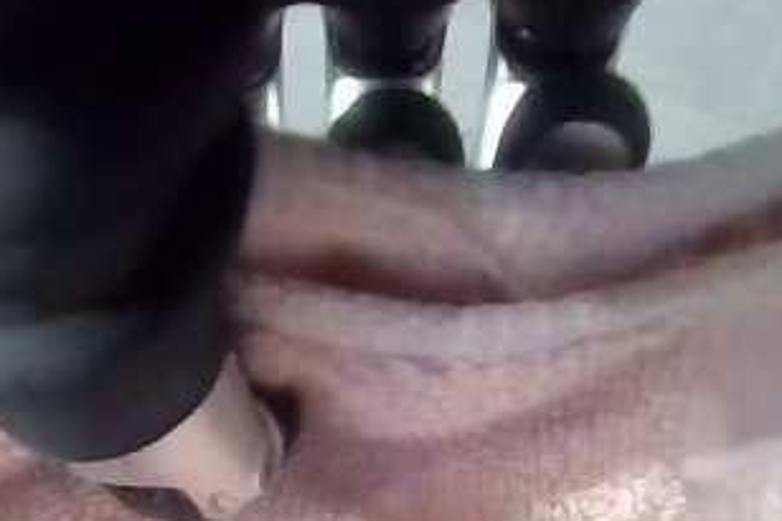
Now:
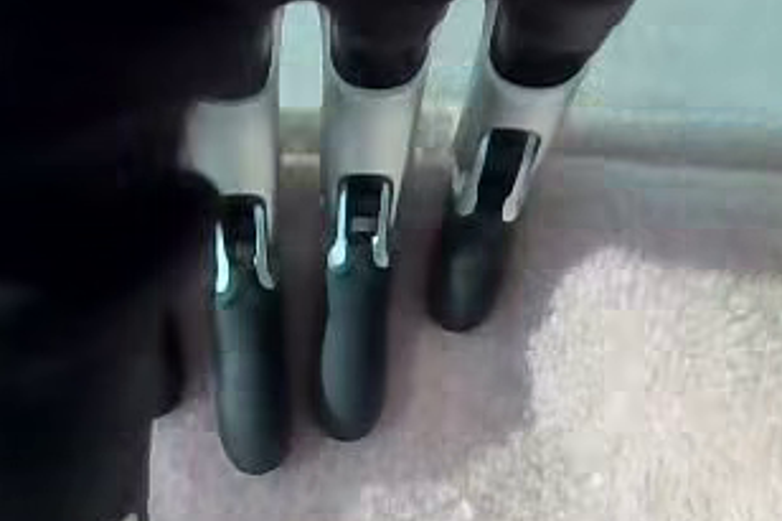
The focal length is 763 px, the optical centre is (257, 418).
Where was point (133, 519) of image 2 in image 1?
on the gripper
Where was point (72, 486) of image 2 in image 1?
on the gripper
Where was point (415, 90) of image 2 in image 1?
moved
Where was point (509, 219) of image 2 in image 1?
moved
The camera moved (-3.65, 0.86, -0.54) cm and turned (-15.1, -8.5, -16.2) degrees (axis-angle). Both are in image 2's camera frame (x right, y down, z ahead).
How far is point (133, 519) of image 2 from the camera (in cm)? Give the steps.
Match in image 1: it moves with the camera, so can't triangulate
Estimated depth: about 7.0 cm
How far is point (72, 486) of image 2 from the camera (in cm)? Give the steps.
Match in image 1: it moves with the camera, so can't triangulate
Estimated depth: about 6.2 cm
